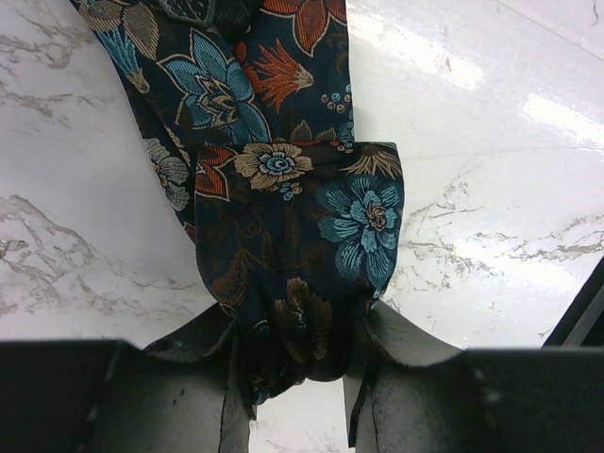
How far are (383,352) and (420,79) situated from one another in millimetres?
112

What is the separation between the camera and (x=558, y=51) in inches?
5.74

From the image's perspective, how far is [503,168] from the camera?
0.527 ft

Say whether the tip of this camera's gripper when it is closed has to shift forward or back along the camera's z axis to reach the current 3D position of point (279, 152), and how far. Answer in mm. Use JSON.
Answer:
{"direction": "back", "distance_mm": 32}

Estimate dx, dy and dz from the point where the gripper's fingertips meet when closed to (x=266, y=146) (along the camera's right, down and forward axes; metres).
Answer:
(-0.012, -0.045, -0.030)

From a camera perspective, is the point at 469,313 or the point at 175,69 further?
the point at 469,313

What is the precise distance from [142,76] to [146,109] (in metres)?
0.011

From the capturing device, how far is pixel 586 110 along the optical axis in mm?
157

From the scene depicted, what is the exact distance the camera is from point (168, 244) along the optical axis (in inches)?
5.80

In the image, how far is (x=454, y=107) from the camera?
0.481 feet

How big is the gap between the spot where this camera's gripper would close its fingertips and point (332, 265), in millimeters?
61

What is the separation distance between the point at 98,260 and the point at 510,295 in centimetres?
19.2

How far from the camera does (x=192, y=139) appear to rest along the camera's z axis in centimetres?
12.3

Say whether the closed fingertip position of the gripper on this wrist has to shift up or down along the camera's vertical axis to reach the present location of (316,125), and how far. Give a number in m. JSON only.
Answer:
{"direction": "up", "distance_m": 0.054}

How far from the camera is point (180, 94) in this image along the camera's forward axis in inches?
4.59

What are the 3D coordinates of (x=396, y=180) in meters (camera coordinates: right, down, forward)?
(0.024, -0.013, 0.099)

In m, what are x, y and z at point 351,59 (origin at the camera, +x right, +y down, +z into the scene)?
(0.016, -0.061, 0.134)

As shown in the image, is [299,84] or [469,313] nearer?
[299,84]

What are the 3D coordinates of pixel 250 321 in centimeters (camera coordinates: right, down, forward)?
(-1.4, 2.3, 9.0)

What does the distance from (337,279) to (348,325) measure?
0.47 inches

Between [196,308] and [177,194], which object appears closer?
[177,194]

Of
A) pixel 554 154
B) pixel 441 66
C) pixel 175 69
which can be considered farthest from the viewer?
pixel 554 154

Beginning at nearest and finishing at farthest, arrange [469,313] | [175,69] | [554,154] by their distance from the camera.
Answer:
[175,69] < [554,154] < [469,313]

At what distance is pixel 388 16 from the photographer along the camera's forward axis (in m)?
0.130

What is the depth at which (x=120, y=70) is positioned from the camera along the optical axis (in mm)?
116

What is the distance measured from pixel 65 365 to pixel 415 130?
141 millimetres

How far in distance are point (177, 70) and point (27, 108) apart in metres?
0.054
